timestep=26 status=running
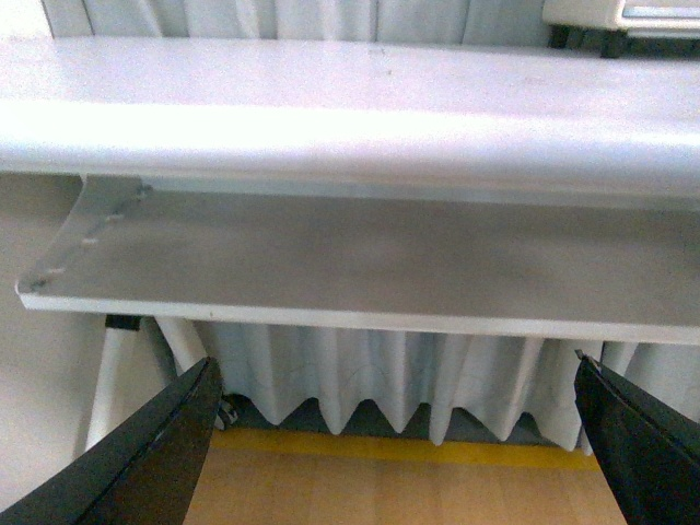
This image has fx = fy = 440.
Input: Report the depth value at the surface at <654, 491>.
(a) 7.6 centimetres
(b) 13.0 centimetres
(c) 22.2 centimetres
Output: a
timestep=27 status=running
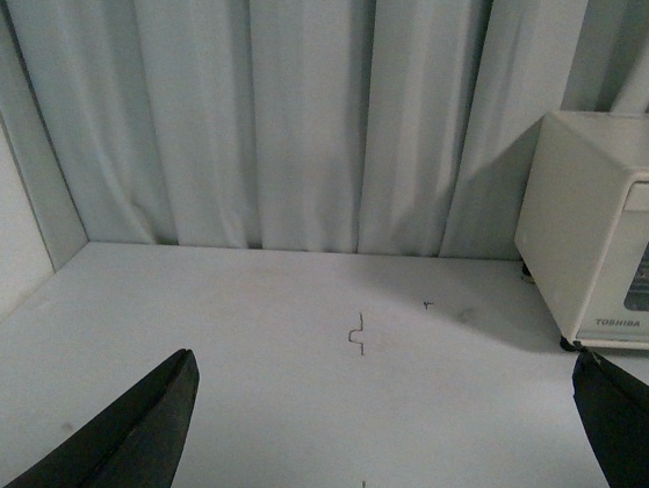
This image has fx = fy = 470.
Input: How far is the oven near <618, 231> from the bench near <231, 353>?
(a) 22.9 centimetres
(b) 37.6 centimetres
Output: b
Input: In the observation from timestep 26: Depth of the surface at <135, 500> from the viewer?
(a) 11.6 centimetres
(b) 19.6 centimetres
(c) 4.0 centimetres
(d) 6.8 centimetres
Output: d
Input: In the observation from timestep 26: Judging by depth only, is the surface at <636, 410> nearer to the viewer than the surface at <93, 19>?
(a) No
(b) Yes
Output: b
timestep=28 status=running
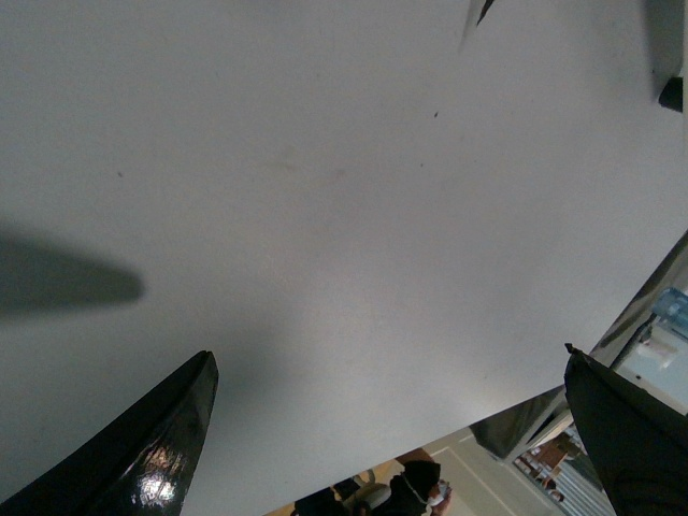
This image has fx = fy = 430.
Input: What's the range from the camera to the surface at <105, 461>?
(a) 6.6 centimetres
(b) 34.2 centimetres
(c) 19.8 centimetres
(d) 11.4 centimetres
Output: a
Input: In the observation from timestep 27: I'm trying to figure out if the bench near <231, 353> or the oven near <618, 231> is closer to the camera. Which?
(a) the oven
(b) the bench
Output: a
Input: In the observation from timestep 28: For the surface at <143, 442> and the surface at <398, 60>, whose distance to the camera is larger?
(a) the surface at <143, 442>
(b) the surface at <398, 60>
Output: b
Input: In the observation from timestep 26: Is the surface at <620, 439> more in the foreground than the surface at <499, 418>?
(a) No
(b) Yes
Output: b
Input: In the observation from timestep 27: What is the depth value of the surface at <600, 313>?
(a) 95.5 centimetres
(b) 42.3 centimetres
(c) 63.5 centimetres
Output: b
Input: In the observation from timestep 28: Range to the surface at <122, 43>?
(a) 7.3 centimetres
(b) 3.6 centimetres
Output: a
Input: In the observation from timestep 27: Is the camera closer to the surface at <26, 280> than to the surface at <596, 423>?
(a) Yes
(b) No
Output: b
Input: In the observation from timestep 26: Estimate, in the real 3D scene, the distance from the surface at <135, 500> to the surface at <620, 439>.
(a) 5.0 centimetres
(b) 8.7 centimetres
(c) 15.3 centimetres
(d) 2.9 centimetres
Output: b
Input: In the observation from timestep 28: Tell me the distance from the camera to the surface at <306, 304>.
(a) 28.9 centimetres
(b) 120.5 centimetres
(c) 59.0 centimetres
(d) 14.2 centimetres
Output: d
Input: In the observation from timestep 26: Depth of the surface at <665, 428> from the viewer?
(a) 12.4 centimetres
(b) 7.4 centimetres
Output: b
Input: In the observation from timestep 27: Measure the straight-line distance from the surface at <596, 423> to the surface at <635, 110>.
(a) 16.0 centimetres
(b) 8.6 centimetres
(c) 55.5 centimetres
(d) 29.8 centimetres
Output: c
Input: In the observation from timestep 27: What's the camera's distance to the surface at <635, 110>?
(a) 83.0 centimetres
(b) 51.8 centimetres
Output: b
